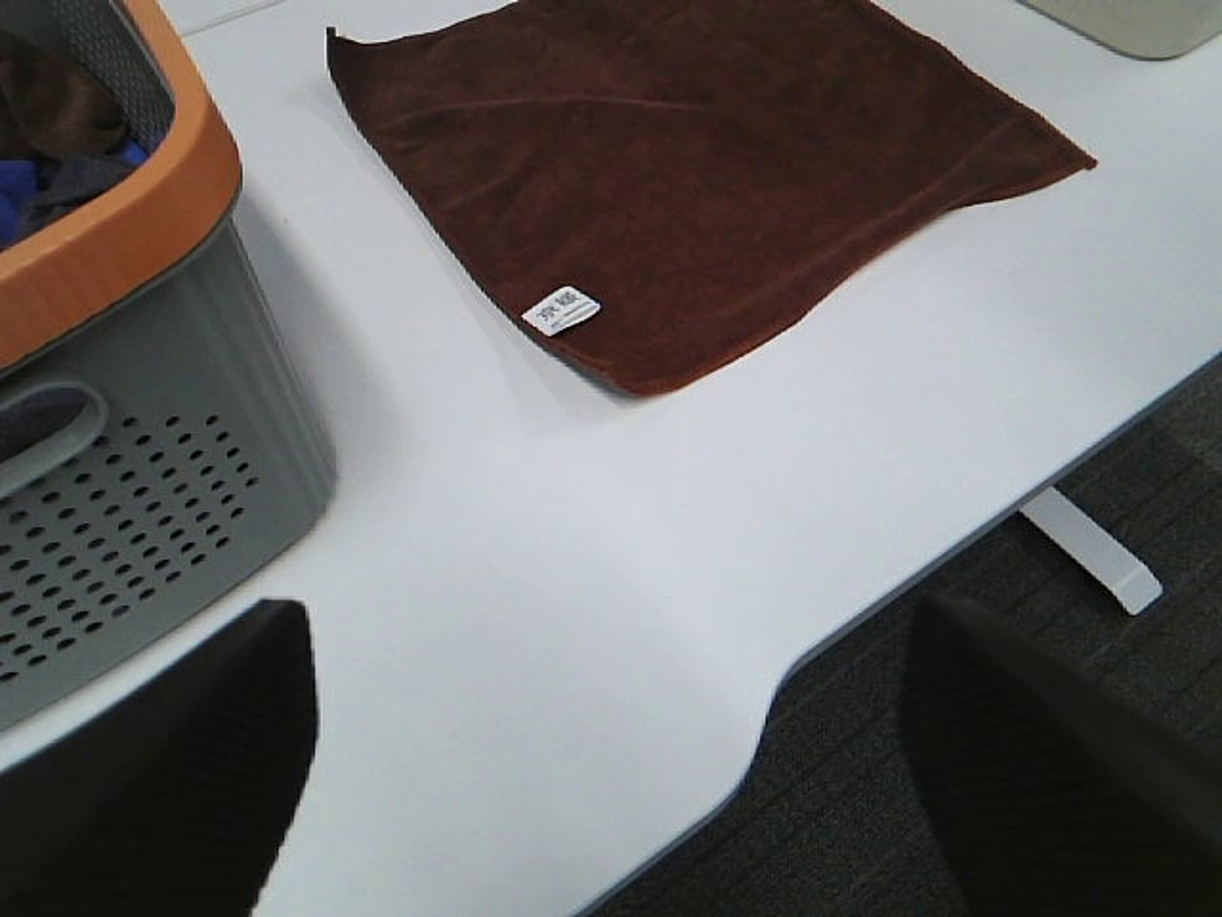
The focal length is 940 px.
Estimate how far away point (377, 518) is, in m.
0.412
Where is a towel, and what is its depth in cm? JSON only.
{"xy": [694, 163], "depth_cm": 54.1}
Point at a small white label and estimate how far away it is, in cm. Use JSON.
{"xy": [566, 306], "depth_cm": 47.4}
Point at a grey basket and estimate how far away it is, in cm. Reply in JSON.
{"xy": [193, 467], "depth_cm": 32.8}
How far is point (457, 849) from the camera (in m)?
0.332
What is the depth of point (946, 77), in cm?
57.7
